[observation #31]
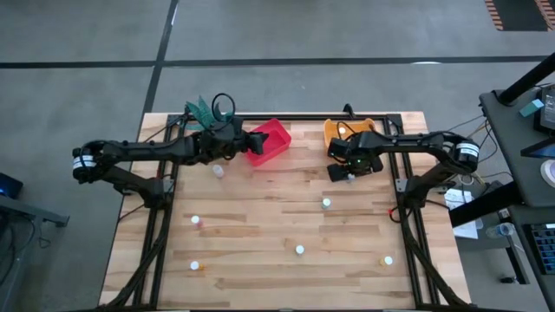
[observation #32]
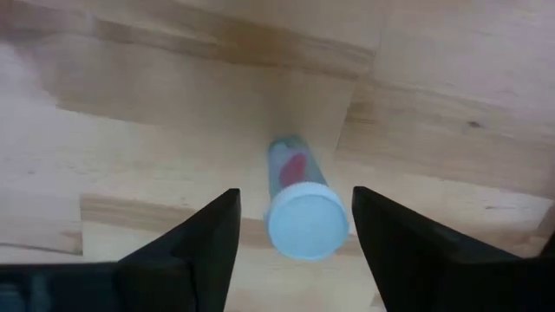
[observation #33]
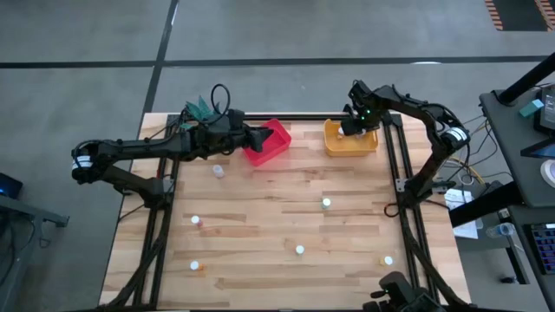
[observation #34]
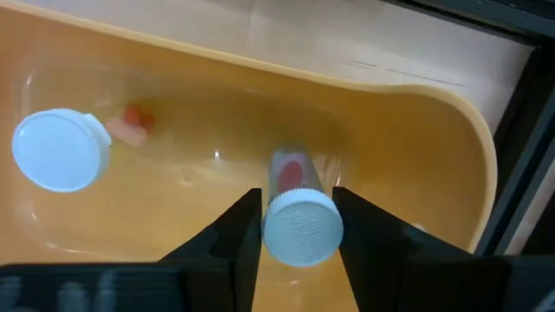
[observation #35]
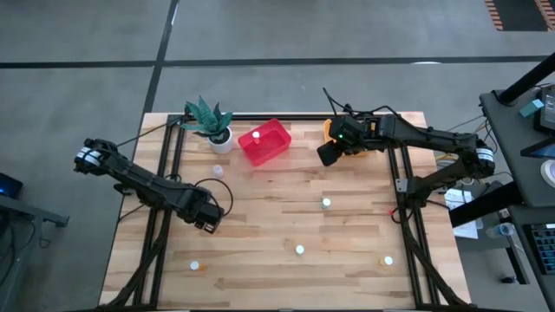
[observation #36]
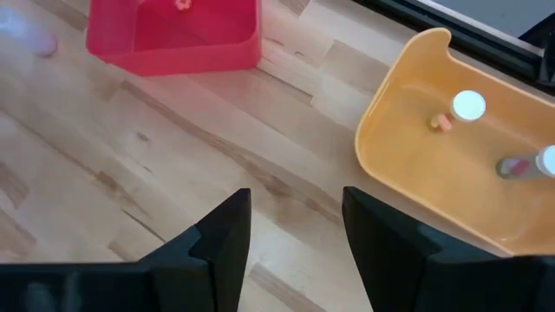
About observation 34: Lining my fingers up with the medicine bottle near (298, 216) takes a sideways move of 0.3 cm to the left.
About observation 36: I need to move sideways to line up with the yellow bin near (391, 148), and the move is 11.2 cm to the right.
